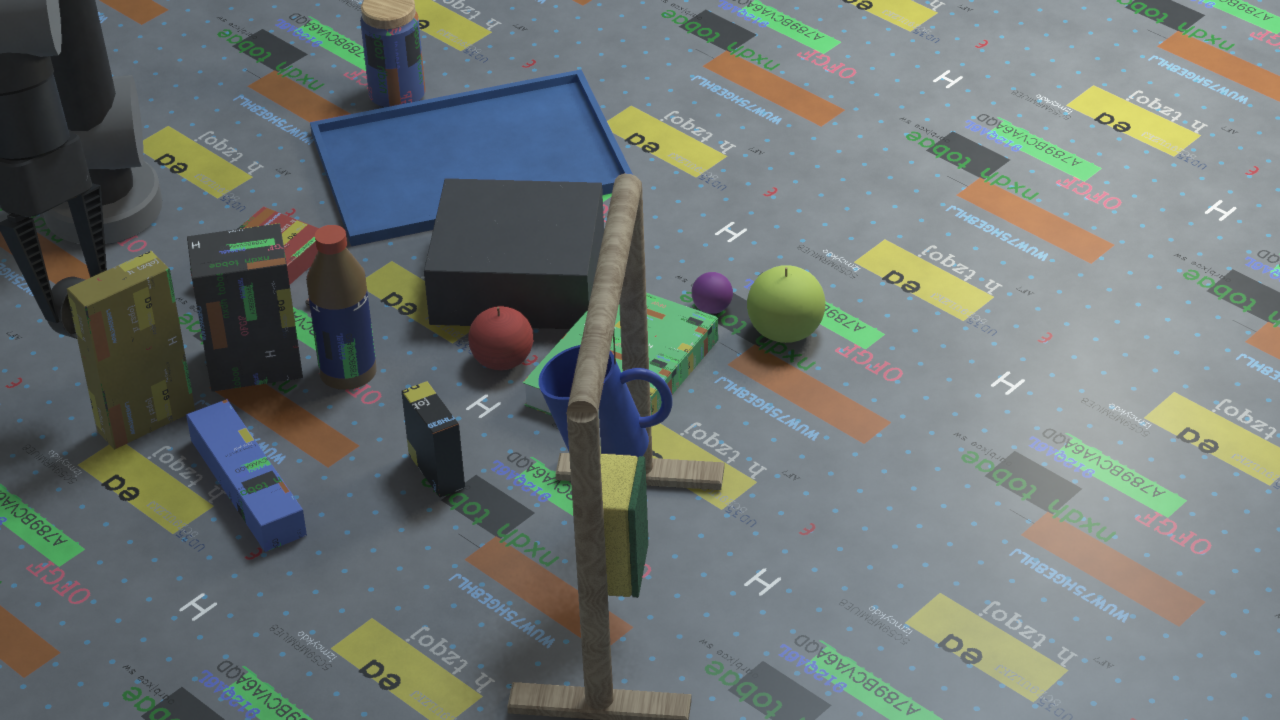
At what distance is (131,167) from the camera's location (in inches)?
117.89

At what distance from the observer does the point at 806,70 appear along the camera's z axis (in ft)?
10.576

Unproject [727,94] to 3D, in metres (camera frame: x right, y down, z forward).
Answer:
(0.099, -0.300, 3.193)

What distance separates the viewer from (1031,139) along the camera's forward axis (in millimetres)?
3111

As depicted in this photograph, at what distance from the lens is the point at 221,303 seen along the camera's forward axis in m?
2.765

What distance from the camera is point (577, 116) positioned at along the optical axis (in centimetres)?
316.5

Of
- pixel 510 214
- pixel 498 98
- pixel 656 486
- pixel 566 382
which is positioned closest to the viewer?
pixel 566 382

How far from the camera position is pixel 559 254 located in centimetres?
286.8

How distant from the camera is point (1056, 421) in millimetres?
2763

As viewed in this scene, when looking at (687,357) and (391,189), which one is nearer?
(687,357)

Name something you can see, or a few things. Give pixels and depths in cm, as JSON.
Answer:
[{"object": "box", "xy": [514, 250], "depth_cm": 287.5}, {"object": "jar", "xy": [392, 51], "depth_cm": 313.2}]

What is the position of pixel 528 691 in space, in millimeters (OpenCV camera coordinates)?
(-99, 293, 2500)

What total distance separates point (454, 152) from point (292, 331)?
1.313ft

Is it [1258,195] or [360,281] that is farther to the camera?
[1258,195]

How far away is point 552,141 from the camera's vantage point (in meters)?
3.131

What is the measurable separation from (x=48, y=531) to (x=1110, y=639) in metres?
1.001

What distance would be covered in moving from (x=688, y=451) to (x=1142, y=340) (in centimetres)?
48.4

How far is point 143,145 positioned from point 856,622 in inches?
41.96
